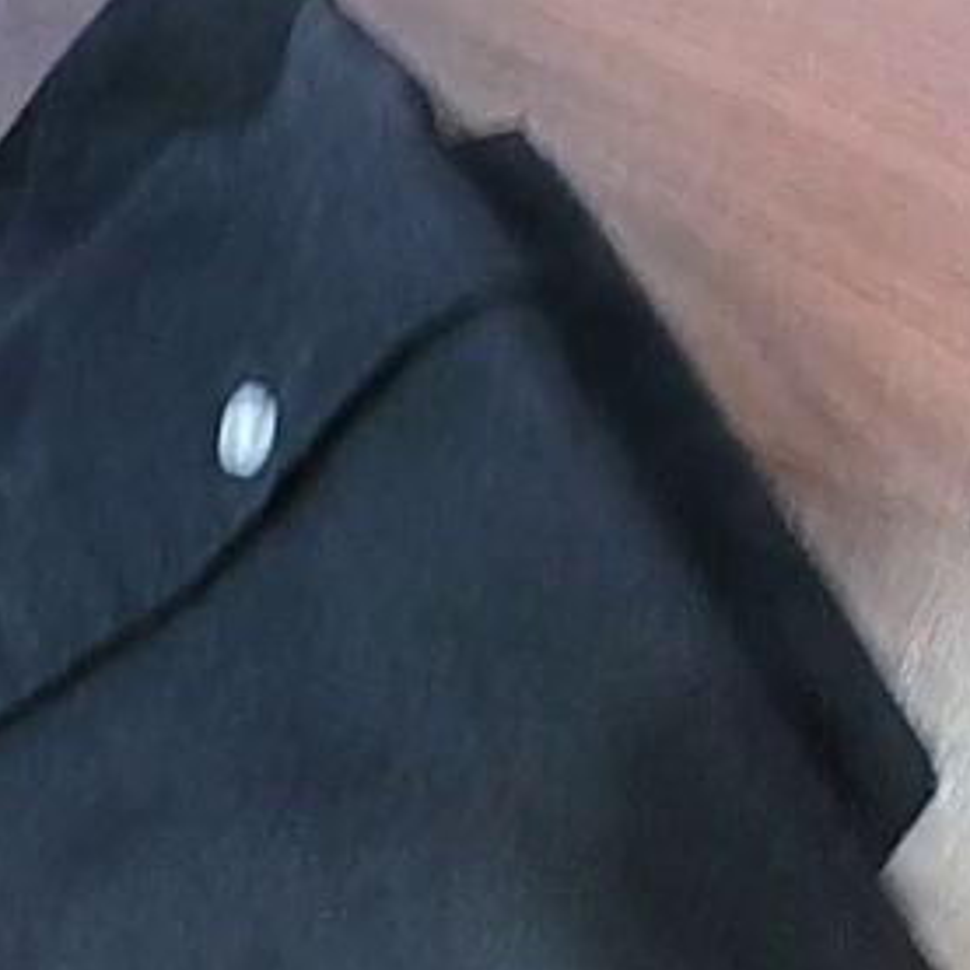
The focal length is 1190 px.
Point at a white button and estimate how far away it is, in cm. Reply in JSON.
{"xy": [253, 411], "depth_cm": 19.1}
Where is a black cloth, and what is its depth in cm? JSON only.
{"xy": [355, 908], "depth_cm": 16.7}
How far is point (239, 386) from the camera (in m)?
0.195
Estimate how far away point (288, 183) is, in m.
0.205
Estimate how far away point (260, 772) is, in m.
0.178
